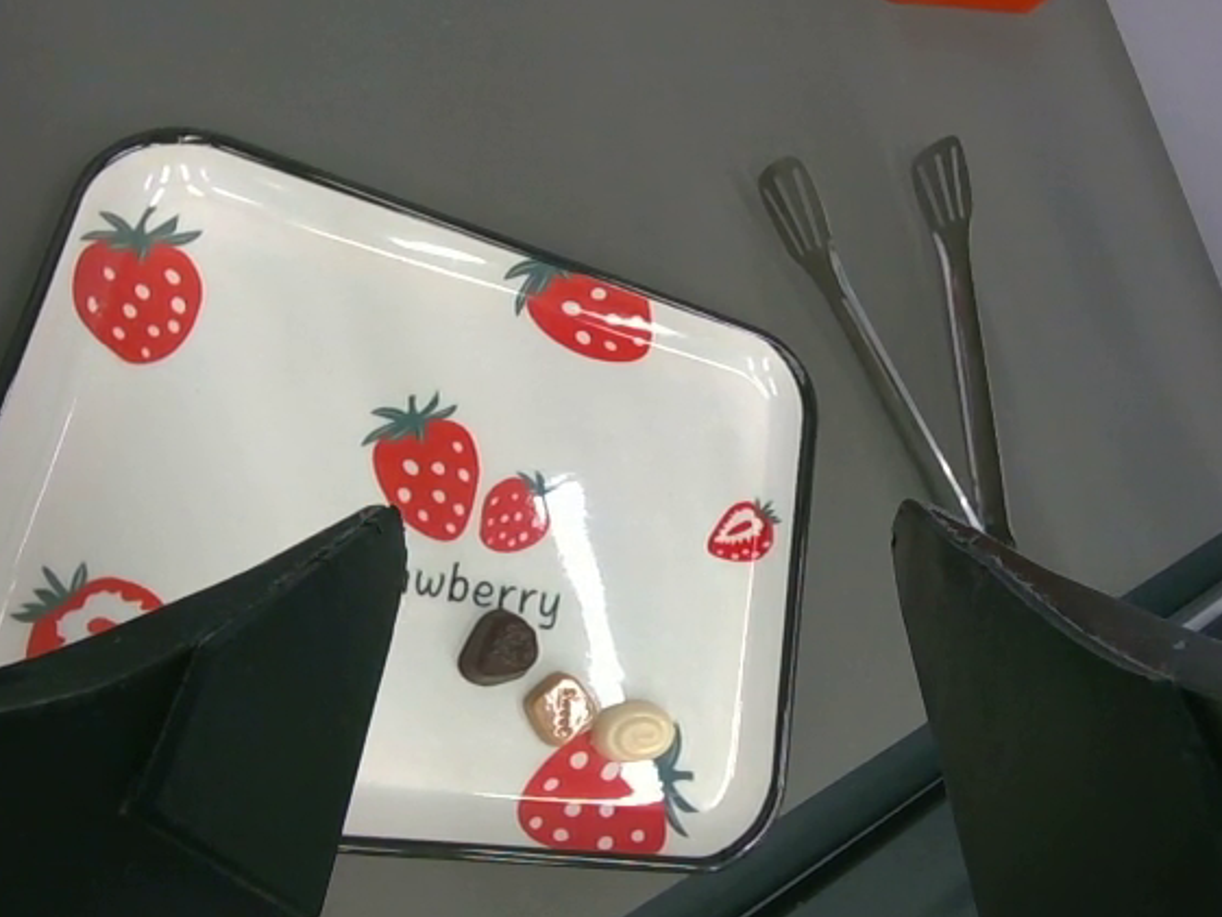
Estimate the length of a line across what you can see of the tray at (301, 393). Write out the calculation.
True size ≈ 35.6 cm
Edges: (2, 395), (793, 674)
Size in pixels = √((793 − 2)² + (674 − 395)²) = 839 px
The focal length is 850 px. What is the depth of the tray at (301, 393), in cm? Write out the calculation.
Distance from the camera = focal length × true size / size in pixels = 850 × 35.6 / 839 = 36.1 cm
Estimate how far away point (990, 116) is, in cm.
61.5
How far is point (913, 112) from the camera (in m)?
0.58
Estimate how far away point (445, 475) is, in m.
0.38
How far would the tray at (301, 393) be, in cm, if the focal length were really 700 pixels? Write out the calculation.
Distance from the camera = focal length × true size / size in pixels = 700 × 35.6 / 839 = 29.7 cm
